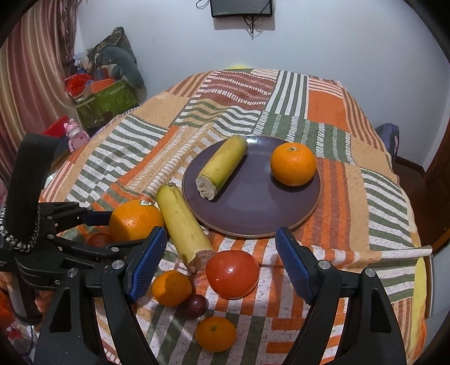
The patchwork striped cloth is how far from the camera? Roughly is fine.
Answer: 168 mm
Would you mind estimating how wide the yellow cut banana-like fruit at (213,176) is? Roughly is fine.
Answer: 35 mm
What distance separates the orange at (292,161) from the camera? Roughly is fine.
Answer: 202 mm
